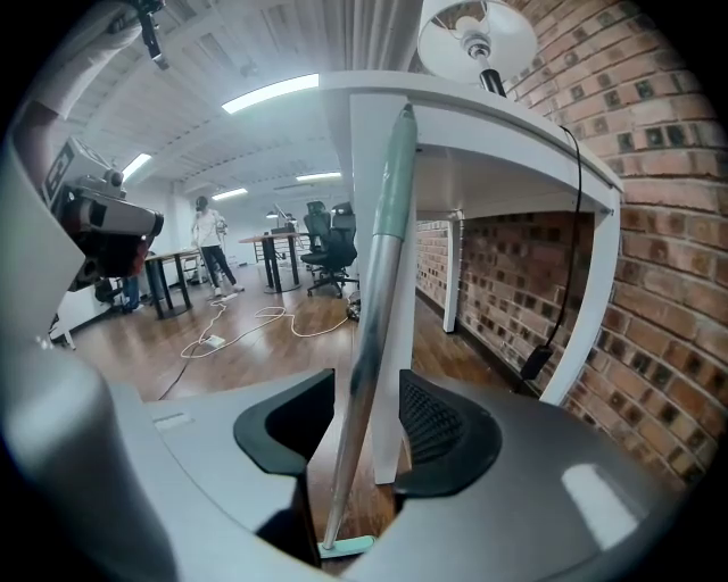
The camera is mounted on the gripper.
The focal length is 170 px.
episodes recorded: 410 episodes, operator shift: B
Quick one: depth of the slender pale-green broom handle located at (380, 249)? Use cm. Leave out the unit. 10
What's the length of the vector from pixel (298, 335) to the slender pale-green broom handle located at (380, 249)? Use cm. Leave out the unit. 115
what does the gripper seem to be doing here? It seems to be grasping or handling a long pole with a pale-green end that's standing by a white table.
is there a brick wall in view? Yes, on the right side.
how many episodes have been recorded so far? 410 episodes
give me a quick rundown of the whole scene Fisheye view of a bright office-like room with a wood floor, seen past two dark gripper fingers with a long silver and green pole between them. A white table with a lamp on it stands beside the pole. Further back there are desks, black office chairs, white cables on the floor and a person standing.
